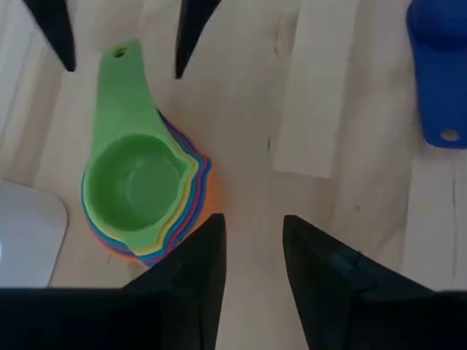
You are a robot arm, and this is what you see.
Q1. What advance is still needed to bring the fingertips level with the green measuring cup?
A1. 7.7cm

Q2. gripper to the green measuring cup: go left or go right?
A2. Left

